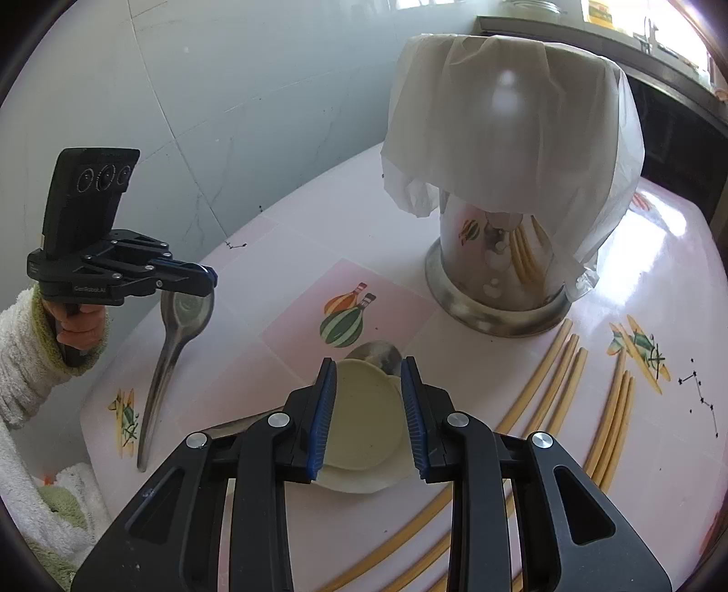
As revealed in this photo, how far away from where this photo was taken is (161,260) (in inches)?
6.23

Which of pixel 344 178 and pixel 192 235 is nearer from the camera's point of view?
pixel 344 178

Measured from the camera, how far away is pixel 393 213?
0.879ft

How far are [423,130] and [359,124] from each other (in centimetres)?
63.4

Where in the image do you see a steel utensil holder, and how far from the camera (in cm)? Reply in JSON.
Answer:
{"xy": [494, 273], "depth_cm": 14.8}

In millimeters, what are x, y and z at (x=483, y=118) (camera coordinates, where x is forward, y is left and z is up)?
(77, -39, 64)

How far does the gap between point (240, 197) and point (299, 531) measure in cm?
58.4

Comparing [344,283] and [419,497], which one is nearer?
[419,497]

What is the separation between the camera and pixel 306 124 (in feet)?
1.717

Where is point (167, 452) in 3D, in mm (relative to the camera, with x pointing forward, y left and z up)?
(146, 155, -116)

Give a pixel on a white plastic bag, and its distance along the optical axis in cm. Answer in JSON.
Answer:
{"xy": [510, 123], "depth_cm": 7.3}

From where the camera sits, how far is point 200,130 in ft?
1.239

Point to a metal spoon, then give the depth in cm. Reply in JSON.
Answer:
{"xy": [175, 335], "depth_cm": 17.7}

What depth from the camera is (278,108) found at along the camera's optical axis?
1.501ft

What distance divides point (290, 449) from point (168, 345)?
17.5cm

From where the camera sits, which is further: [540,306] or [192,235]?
[192,235]

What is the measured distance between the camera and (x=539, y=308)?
159 mm

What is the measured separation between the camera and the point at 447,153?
97 mm

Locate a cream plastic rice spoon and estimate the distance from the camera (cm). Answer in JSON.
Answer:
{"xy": [364, 424], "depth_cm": 12.4}

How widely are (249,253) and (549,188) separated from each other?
0.268 m

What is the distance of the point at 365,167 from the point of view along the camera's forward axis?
0.346 m
